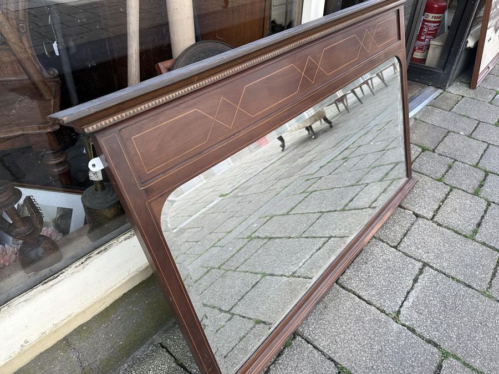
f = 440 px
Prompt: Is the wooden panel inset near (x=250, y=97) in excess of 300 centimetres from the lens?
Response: nope

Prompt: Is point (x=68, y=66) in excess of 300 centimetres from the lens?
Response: nope

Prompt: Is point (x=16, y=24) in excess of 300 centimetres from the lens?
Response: nope

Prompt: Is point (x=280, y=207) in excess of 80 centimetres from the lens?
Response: yep

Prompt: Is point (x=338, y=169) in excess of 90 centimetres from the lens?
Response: yep

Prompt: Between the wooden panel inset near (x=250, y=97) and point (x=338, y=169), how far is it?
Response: 668 millimetres

